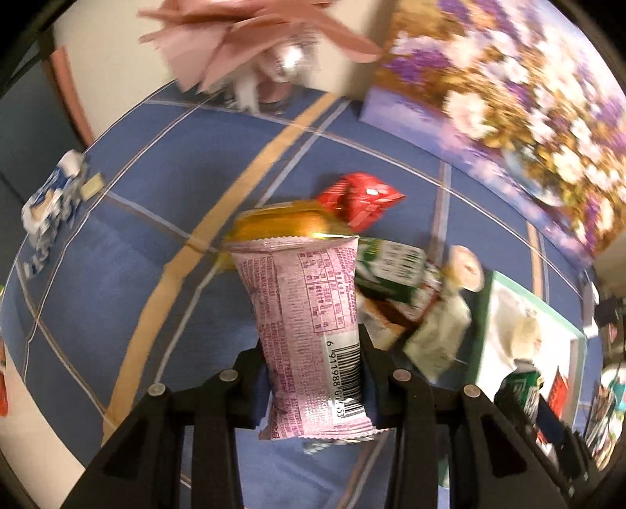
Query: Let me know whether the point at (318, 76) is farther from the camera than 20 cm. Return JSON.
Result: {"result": true}
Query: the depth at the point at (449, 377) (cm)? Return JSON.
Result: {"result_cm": 18.9}
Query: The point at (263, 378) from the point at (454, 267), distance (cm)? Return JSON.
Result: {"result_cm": 19.3}
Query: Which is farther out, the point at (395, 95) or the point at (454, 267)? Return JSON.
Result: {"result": "point at (395, 95)"}
